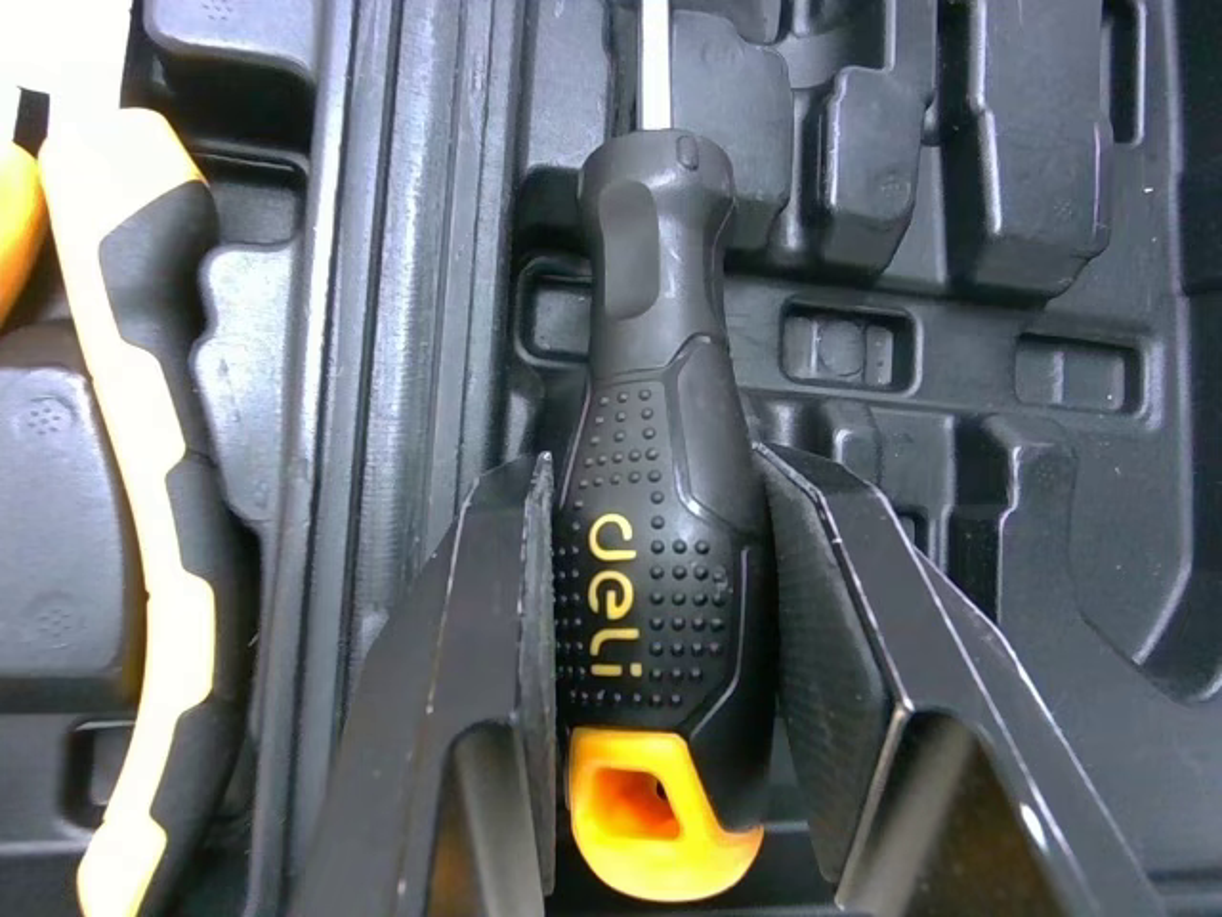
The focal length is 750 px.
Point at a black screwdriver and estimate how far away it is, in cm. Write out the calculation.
Position in the image: (663, 543)
Opposite edges: (570, 453), (749, 448)
Size in the image = √((749 - 570)² + (453 - 448)²) = 179 px
Physical size ≈ 2.0 cm
Depth = focal length · physical size / size in the image = 750 · 2.0 / 179 = 8.4 cm
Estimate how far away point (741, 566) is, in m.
0.077
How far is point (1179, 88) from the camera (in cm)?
13.6
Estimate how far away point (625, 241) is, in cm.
8.6
